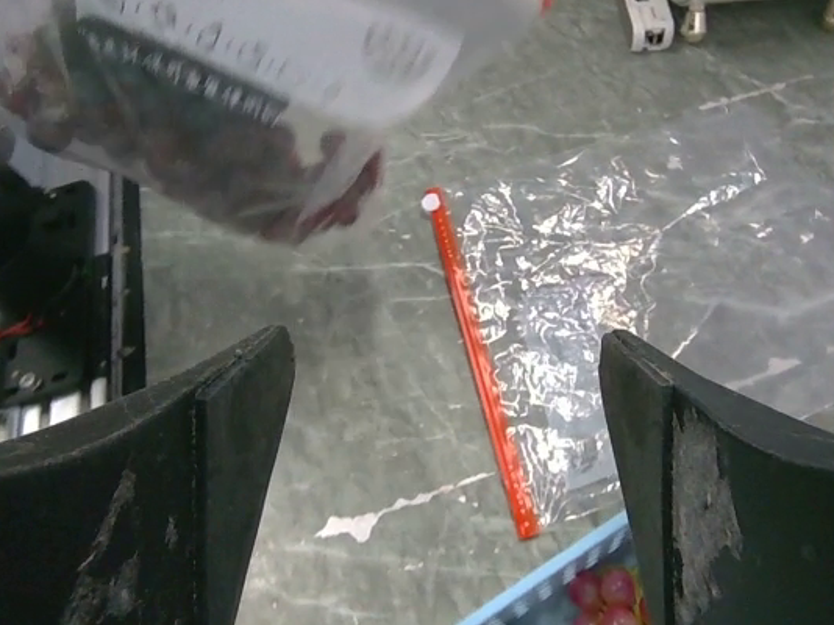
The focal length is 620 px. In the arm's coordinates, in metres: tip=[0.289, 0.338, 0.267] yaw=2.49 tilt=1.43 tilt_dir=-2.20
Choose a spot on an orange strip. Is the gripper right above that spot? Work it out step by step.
Orange strip: pixel (511, 471)
Going straight down, the gripper lands at: (509, 515)
Offset right in the image ≈ 0.002 m
Offset up in the image ≈ 0.025 m
Image right, in the arm's axes = (cos(yaw), sin(yaw)) = (cos(2.49), sin(2.49)) = (-0.795, 0.606)
Image up, in the arm's axes = (-sin(yaw), cos(yaw)) = (-0.606, -0.795)
Move = offset right * image right + offset up * image up = 0.002 * (-0.795, 0.606) + 0.025 * (-0.606, -0.795) = (-0.017, -0.019) m
Goal = tip + move = (0.289, 0.338) + (-0.017, -0.019) = (0.272, 0.319) m
Distance to move = sqrt((-0.017)^2 + (-0.019)^2) = 0.025 m
Lined up (within 0.02 m)? 0.025 >= 0.02, so no
